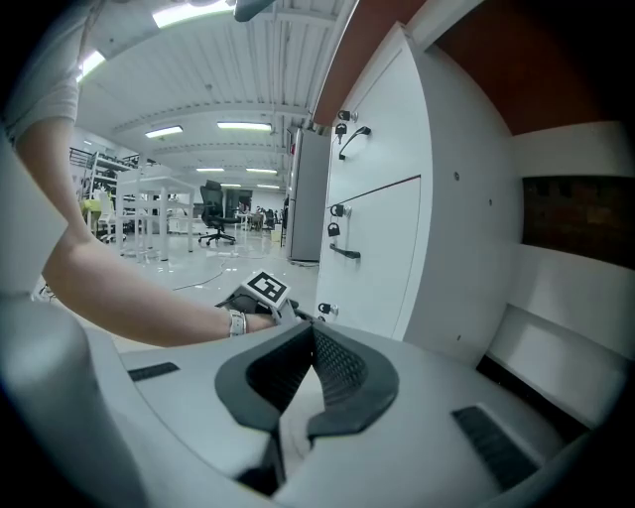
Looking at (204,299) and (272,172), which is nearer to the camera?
(204,299)

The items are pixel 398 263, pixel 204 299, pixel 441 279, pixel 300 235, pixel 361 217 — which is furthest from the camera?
pixel 300 235

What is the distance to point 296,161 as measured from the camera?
150.2 centimetres

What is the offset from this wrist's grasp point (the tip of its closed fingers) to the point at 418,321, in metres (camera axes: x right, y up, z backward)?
(0.097, -0.011, -0.003)

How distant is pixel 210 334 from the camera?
0.162 m

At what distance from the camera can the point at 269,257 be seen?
5.890 ft

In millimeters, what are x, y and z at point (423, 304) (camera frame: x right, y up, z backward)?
(91, -46, -107)

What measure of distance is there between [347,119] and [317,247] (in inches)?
59.00

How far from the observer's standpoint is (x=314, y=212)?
1629mm

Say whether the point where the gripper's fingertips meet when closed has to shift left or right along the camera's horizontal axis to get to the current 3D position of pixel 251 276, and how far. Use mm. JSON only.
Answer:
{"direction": "left", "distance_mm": 94}

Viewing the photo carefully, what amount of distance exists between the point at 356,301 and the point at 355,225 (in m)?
0.114

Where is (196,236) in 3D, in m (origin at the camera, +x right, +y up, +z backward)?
(-2.861, 0.308, -3.078)

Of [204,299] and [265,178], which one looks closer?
[204,299]

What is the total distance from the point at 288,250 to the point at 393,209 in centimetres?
157.5

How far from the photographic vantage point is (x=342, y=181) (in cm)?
28.9

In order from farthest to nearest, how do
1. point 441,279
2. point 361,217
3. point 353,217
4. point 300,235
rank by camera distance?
point 300,235
point 353,217
point 361,217
point 441,279

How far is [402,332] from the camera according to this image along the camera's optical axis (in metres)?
0.114

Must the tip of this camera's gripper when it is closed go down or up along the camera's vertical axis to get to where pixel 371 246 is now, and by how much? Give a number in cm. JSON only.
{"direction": "up", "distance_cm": 5.7}

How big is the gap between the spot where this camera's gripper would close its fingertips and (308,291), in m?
0.857

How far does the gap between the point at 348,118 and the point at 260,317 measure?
376 mm

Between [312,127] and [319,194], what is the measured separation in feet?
7.214

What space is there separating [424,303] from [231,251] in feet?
6.999

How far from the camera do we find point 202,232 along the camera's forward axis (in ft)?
10.943

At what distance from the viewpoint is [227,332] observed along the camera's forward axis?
0.562 ft

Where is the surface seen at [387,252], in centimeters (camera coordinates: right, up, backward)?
(7.7, -0.3, -15.1)

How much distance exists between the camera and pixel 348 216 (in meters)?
0.254

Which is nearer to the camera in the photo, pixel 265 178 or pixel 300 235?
pixel 300 235
